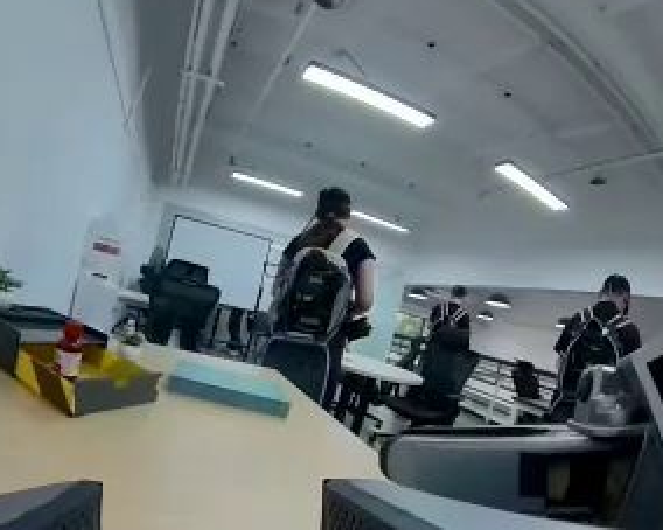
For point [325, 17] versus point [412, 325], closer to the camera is point [325, 17].
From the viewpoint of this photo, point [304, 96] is 15 ft away.
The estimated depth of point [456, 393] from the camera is 10 ft.
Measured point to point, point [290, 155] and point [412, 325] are 11 ft apart.
